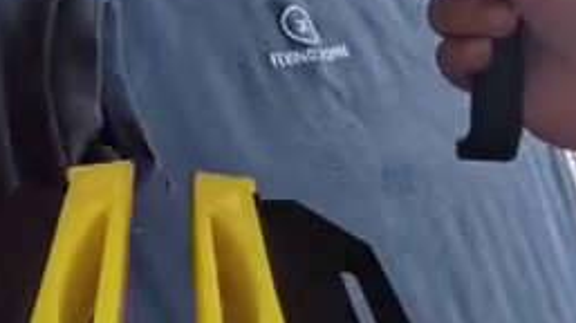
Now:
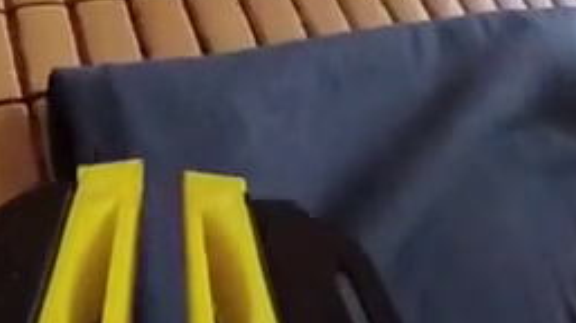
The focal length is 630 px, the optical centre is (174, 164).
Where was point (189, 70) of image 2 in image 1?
out of view
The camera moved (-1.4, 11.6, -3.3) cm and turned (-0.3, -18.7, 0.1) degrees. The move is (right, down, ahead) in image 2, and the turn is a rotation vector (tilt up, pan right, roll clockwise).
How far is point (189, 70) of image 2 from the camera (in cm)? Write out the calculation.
Match in image 1: out of view, so can't triangulate
Estimated depth ≈ 23.8 cm
